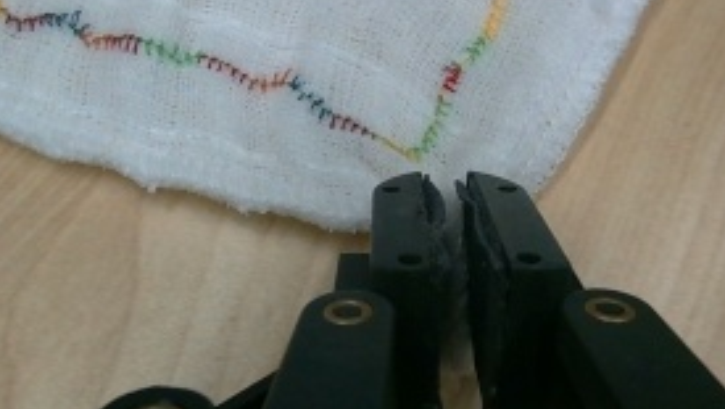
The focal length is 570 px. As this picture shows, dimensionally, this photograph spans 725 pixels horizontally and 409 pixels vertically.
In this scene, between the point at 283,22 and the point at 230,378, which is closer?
the point at 230,378

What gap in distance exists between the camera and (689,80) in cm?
12.2

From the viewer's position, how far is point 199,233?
11.8 cm

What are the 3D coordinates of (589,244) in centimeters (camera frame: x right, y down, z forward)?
(4.5, 0.8, 11.0)

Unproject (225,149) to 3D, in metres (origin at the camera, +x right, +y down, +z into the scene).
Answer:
(-0.026, -0.011, 0.114)

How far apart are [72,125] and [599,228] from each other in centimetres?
11.2

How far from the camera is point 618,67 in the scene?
125 millimetres

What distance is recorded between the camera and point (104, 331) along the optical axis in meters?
0.112

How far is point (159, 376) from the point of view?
0.352 ft

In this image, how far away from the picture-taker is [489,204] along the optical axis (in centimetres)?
8.9

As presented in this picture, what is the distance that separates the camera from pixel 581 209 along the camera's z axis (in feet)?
0.370

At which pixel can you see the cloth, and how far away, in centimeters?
[243, 3], 13.5 centimeters

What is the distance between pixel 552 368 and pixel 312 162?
5.9cm

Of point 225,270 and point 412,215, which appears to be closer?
point 412,215

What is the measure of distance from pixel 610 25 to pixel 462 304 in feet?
0.250

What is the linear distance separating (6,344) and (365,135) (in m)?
0.079

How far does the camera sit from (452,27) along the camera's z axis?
0.422 feet

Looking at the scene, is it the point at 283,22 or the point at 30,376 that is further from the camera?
the point at 283,22
